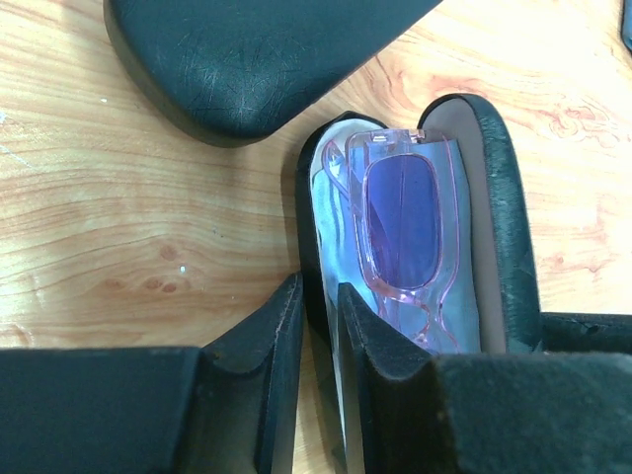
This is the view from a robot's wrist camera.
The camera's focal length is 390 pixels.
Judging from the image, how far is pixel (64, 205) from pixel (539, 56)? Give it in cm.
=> 30.1 cm
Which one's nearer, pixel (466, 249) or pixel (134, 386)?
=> pixel (134, 386)
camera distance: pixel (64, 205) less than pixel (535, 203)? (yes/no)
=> yes
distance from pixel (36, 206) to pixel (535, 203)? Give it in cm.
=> 27.6 cm
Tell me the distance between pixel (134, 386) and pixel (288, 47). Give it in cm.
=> 10.8 cm
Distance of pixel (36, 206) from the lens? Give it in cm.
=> 10.6 cm
